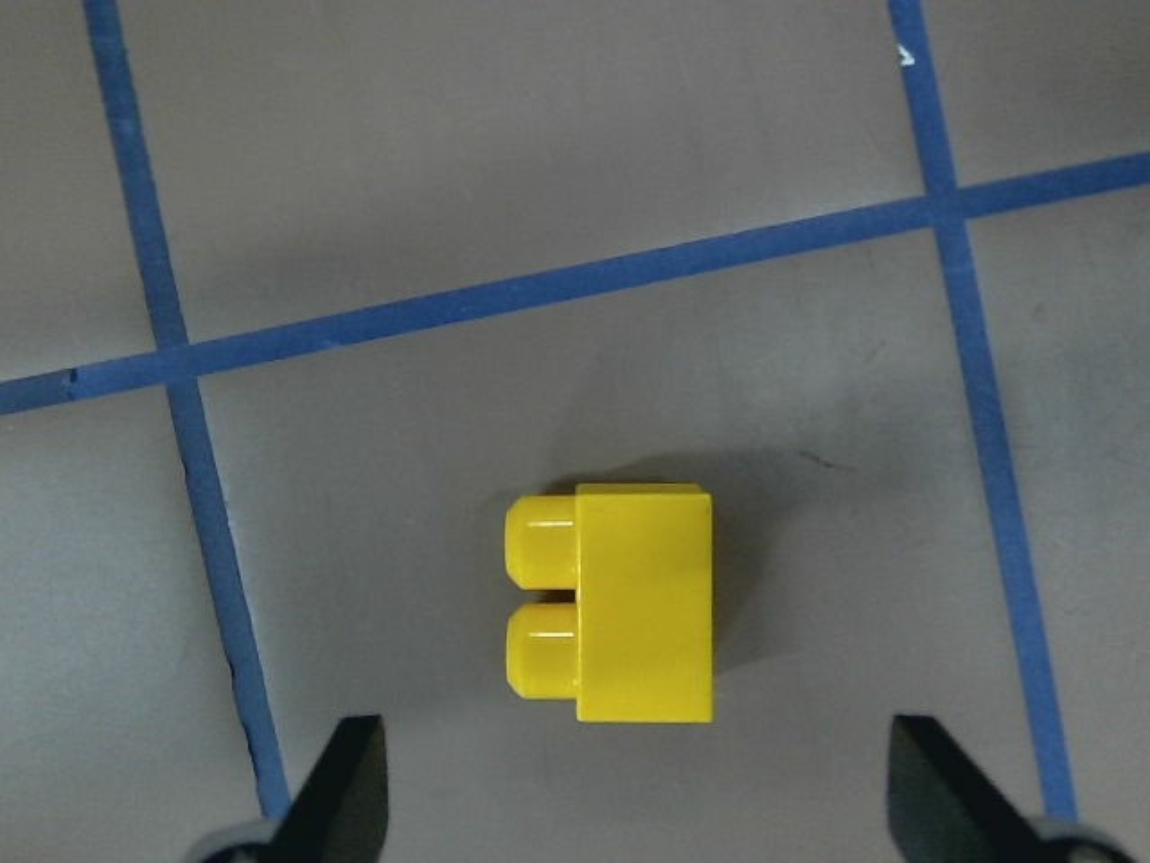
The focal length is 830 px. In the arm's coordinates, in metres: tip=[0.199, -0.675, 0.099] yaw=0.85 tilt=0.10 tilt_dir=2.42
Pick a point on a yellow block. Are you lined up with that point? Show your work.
Yellow block: pixel (624, 648)
Spot straight below the gripper: (627, 643)
Gap right in the image ≈ -0.001 m
Gap up in the image ≈ -0.001 m
Image right, in the arm's axes = (cos(yaw), sin(yaw)) = (cos(0.85), sin(0.85)) = (0.660, 0.751)
Image up, in the arm's axes = (-sin(yaw), cos(yaw)) = (-0.751, 0.660)
Move = gap right × image right + gap up × image up = -0.001 × (0.660, 0.751) + (-0.001) × (-0.751, 0.660) = (0.000, -0.001) m
Goal = tip + move = (0.199, -0.675) + (0.000, -0.001) = (0.199, -0.676) m
Length of the move = √(0.000² + (-0.001)²) = 0.001 m
Lined up (within 0.02 m)? 0.001 < 0.02, so yes
